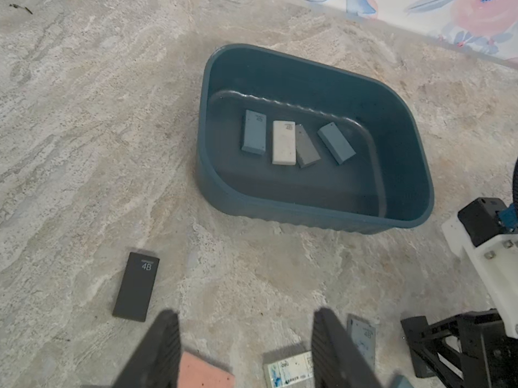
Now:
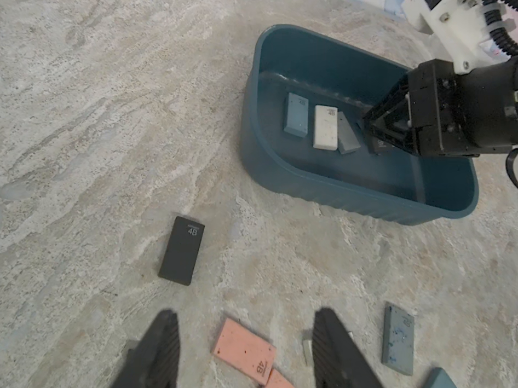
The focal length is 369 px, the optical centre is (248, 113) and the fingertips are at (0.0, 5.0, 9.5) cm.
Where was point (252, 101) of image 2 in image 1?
[202, 129]
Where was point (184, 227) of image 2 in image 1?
[138, 263]
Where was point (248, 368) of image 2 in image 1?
out of view
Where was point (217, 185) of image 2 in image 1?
[173, 213]
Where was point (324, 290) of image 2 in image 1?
[285, 310]
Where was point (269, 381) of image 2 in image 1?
out of view
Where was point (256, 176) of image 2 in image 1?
[213, 201]
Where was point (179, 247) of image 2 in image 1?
[133, 284]
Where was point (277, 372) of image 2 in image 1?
out of view
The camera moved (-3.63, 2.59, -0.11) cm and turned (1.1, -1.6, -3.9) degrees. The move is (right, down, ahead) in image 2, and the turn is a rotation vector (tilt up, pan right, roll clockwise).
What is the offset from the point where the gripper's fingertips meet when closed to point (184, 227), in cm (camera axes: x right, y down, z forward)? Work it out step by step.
Match in image 1: (138, 263)
Lens distortion: small
Corrected for the turn = (138, 263) rotated by (-1.1, 1.6, 3.9) degrees = (138, 263)
Disparity in x = 138 - 184 = -46 px
Pixels from centre = 138 - 248 = -110 px
Depth = (focal length * move right - pixels from centre * move ahead) / disparity = (369 * (-3.63) - (-110) * (-0.11)) / (-46) = (-1339.47 - 12.1) / (-46) = -1351.57 / (-46) = 29.4 cm
Right of the camera ~ -5.1 cm
Down from the camera ~ 8.5 cm
Offset = (right, down, depth) - fingertips = (-5.1, 8.5, 29.4) - (0.0, 5.0, 9.5) = (-5.1, 3.5, 19.9) cm
Is that point where the fingertips would close? no
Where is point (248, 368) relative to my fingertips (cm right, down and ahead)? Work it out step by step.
Match in image 1: out of view, so can't triangulate
Depth by eye ~ 26.4 cm
Right of the camera ~ 0.0 cm
Down from the camera ~ 17.1 cm
Offset = (right, down, depth) - fingertips = (0.0, 17.1, 26.4) - (0.0, 5.0, 9.5) = (0.0, 12.1, 16.9) cm
Is that point where the fingertips would close? no
